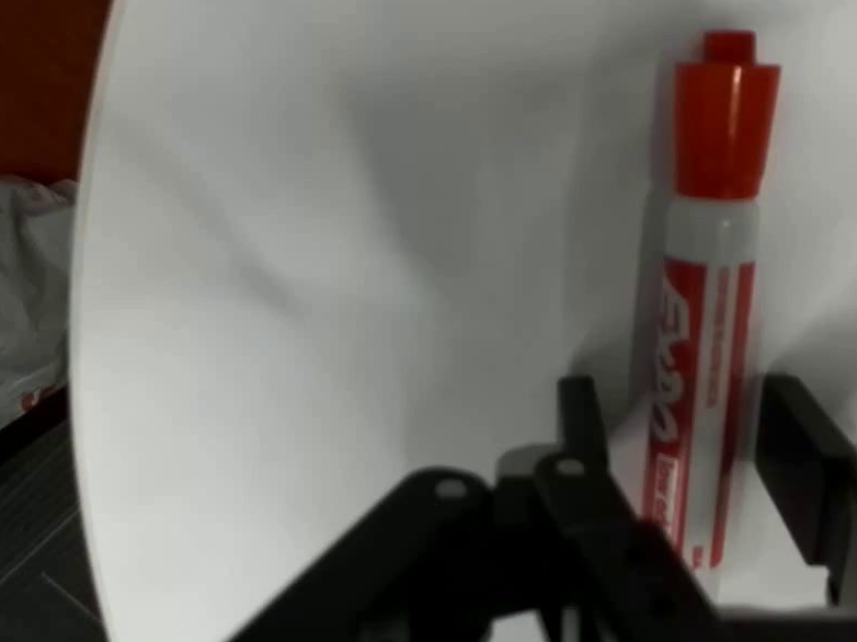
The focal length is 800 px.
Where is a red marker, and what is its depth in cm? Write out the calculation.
Location: (724, 84)
Edges: (659, 295), (753, 303)
Size in pixels = √((753 - 659)² + (303 - 295)²) = 94 px
Physical size ≈ 1.7 cm
Depth = focal length × physical size / size in pixels = 800 × 1.7 / 94 = 14.5 cm
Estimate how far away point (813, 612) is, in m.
0.097
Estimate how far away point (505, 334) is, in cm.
16.4
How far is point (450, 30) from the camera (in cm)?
14.3
